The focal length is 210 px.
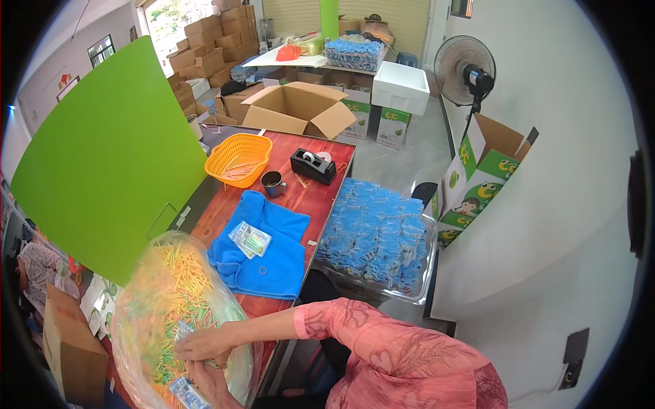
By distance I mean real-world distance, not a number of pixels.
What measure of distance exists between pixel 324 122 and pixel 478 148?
631 mm

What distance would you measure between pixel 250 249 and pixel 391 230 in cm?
44.4

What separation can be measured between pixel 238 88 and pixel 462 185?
1917 millimetres

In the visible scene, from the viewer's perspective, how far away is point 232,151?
75.8cm

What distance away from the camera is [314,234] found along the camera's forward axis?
0.60 metres

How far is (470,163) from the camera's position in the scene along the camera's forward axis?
639 mm

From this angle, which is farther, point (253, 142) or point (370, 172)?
point (370, 172)

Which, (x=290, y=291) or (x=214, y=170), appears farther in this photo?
(x=214, y=170)

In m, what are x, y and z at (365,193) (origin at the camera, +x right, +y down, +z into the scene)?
(0.163, -0.043, 0.775)

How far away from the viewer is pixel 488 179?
0.59 metres

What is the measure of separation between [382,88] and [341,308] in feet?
4.87

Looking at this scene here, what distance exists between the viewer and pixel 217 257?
53.3 centimetres

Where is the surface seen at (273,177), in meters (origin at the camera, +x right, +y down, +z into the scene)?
(-0.150, -0.086, 0.643)

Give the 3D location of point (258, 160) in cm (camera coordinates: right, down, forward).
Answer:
(-24.1, -16.9, 76.5)

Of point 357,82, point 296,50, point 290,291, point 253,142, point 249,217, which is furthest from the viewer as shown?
point 357,82

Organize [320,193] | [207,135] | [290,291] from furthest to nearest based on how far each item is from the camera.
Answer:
[207,135]
[320,193]
[290,291]

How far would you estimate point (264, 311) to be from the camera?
1.577 ft

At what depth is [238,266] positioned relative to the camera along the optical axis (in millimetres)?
524

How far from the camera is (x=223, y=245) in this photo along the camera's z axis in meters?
0.55

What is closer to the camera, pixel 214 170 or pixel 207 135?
pixel 214 170

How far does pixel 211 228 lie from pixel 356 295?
695 mm

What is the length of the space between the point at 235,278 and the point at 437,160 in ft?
5.38

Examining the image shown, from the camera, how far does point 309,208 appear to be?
646mm
